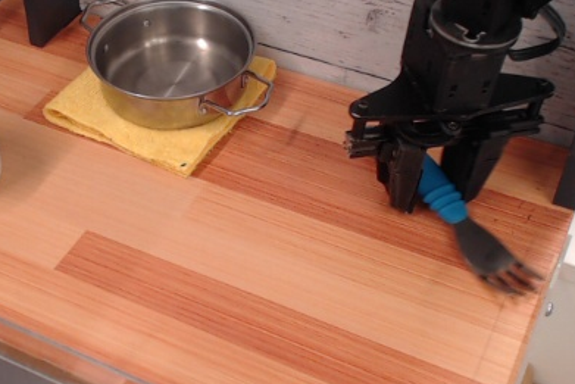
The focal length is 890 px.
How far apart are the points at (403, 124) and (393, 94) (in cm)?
1.5
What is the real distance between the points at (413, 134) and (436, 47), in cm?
4.4
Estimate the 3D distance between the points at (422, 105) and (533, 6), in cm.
7.0
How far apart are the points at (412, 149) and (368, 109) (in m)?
0.030
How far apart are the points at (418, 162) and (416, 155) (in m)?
0.006
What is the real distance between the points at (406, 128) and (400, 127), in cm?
0.3
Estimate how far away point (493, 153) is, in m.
0.445
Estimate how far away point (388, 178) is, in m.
0.472
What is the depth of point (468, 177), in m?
0.461
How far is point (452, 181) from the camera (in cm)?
48.0
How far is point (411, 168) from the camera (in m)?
0.438
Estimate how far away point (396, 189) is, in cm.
45.0
